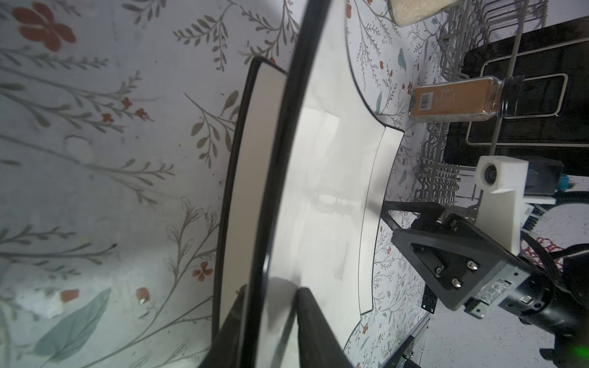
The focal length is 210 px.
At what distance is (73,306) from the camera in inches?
3.76

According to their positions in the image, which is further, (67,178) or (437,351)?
(437,351)

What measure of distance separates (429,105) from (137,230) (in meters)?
0.35

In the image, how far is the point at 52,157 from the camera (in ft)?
0.28

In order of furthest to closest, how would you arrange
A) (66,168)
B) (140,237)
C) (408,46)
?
(408,46) > (140,237) > (66,168)

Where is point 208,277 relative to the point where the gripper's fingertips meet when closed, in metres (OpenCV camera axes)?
(-0.045, 0.009, 0.044)

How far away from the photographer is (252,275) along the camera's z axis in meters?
0.07

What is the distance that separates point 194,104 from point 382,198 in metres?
0.24

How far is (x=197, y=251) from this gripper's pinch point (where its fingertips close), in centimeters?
6.2

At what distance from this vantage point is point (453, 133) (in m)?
0.42

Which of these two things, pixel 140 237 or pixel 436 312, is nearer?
pixel 140 237

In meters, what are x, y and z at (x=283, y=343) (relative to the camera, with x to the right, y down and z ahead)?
(0.003, 0.063, 0.085)

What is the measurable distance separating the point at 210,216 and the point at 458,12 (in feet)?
1.75

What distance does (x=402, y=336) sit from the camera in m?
0.50

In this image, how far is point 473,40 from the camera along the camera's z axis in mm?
445

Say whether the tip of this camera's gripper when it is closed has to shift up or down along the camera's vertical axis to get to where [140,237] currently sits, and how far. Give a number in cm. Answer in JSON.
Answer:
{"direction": "up", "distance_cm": 2.4}

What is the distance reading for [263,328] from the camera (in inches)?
2.78

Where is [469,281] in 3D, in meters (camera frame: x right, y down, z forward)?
(0.175, 0.084, 0.186)

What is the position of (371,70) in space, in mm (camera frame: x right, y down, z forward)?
(104, -114, 225)

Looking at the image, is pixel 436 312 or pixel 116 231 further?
pixel 436 312

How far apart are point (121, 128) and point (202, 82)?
0.153ft

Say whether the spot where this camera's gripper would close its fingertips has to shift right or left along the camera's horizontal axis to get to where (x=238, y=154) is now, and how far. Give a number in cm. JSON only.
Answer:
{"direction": "left", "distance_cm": 2.1}

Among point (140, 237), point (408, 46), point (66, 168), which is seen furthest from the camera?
point (408, 46)

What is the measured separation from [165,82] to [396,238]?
0.23m

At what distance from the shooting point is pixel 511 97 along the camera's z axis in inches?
9.08

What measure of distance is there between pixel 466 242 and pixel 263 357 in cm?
21.0

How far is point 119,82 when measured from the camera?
9.3 centimetres
